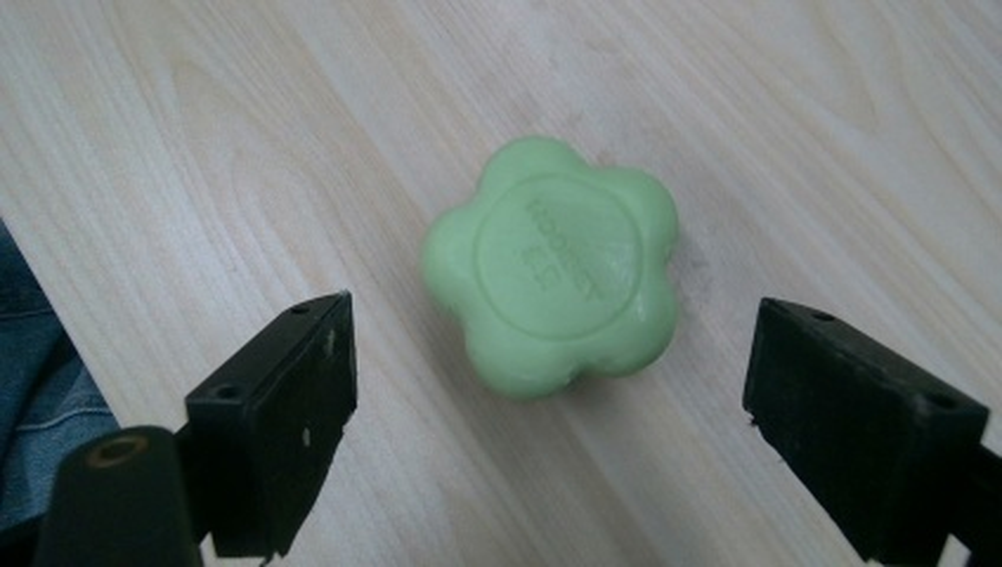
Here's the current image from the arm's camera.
How wide do my fingers need to spread to hold the green soap at 544,256?
[A] 0.06 meters
[B] 0.09 meters
Answer:
A
